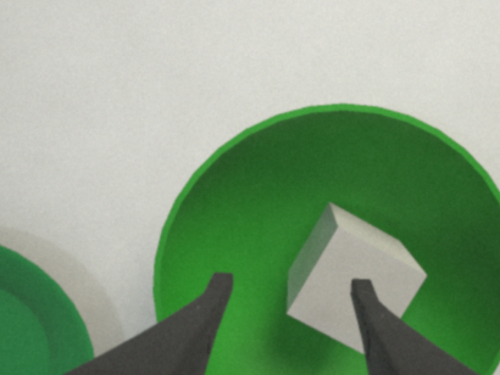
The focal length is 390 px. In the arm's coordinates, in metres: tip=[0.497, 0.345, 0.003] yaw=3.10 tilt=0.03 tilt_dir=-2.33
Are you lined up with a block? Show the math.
Block: pixel (342, 261)
Where the gripper would land: (292, 227)
Offset right in the picture ≈ 0.021 m
Offset up in the picture ≈ 0.000 m
Picture right, in the arm's axes = (cos(yaw), sin(yaw)) = (cos(3.10), sin(3.10)) = (-0.999, 0.042)
Picture up, in the arm's axes = (-sin(yaw), cos(yaw)) = (-0.042, -0.999)
Move = offset right × picture right + offset up × picture up = 0.021 × (-0.999, 0.042) + 0.000 × (-0.042, -0.999) = (-0.021, 0.001) m
Target = tip + move = (0.497, 0.345) + (-0.021, 0.001) = (0.476, 0.346) m
Distance to move = √((-0.021)² + 0.001²) = 0.021 m
Lined up (within 0.02 m)? 0.021 ≥ 0.02, so no
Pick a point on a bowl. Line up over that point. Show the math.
Bowl: pixel (272, 223)
Where the gripper would land: (292, 227)
Offset right in the picture ≈ -0.011 m
Offset up in the picture ≈ 0.003 m
Picture right, in the arm's axes = (cos(yaw), sin(yaw)) = (cos(3.10), sin(3.10)) = (-0.999, 0.042)
Picture up, in the arm's axes = (-sin(yaw), cos(yaw)) = (-0.042, -0.999)
Move = offset right × picture right + offset up × picture up = -0.011 × (-0.999, 0.042) + 0.003 × (-0.042, -0.999) = (0.011, -0.003) m
Target = tip + move = (0.497, 0.345) + (0.011, -0.003) = (0.508, 0.342) m
Distance to move = √(0.011² + (-0.003)²) = 0.011 m
Lined up before the move (within 0.02 m)? 0.011 < 0.02, so yes
